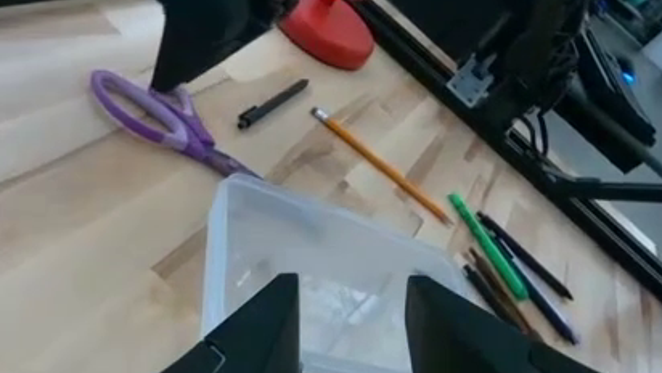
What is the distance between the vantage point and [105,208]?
1.037 feet

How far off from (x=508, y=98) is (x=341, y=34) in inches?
9.69

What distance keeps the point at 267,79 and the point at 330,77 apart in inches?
3.82

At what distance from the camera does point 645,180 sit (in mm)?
738

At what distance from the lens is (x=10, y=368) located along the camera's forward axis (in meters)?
0.23

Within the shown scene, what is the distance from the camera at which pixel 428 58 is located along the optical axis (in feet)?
2.40

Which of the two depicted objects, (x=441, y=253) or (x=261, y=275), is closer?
(x=261, y=275)

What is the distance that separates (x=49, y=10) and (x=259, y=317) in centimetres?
41.4

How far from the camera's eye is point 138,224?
0.32 metres

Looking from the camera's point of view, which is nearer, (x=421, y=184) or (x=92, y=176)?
(x=92, y=176)

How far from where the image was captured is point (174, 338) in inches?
11.28

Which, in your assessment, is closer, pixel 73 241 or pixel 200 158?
pixel 73 241

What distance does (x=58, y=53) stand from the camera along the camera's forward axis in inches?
14.86

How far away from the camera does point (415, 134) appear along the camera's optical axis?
61.4cm

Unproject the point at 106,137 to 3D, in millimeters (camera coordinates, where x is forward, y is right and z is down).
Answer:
(353, -155, -34)

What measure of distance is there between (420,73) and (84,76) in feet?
1.50

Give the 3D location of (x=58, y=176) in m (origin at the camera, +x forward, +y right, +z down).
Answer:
(0.313, -0.169, -0.006)

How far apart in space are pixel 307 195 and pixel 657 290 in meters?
0.56

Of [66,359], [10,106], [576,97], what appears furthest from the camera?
[576,97]

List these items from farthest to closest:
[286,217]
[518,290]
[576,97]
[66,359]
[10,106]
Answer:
[576,97], [518,290], [286,217], [10,106], [66,359]

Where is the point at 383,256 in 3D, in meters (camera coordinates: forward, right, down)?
(0.430, 0.042, 0.058)

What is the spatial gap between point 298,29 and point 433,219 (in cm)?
25.8

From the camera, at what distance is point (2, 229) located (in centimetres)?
27.2
